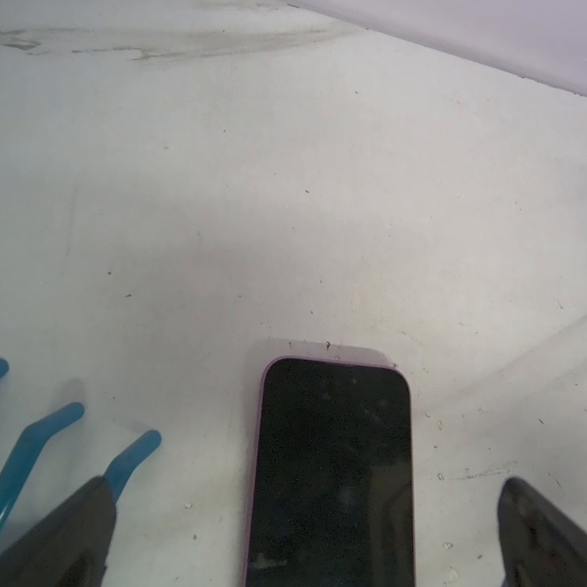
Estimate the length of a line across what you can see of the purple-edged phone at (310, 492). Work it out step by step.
Actual size ≈ 6.9 cm
Endpoints: (253, 492), (412, 492)
Size in pixels = 412 - 253 = 159 px
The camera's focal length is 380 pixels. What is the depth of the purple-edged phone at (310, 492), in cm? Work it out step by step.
Distance from the camera = focal length * actual size / size in pixels = 380 * 6.9 / 159 = 16.5 cm
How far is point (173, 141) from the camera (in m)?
0.208
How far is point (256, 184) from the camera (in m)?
0.211
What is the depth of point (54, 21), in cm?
21.5
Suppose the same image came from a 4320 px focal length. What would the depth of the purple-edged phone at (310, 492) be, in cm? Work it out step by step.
Distance from the camera = focal length * actual size / size in pixels = 4320 * 6.9 / 159 = 187.5 cm
